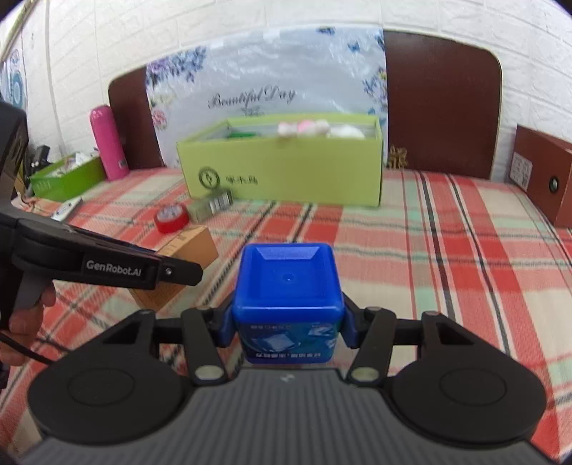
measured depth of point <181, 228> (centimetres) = 32
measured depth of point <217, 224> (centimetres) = 32
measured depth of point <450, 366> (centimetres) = 5
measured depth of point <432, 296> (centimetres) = 20
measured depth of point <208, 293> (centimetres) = 22
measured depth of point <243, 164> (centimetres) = 33
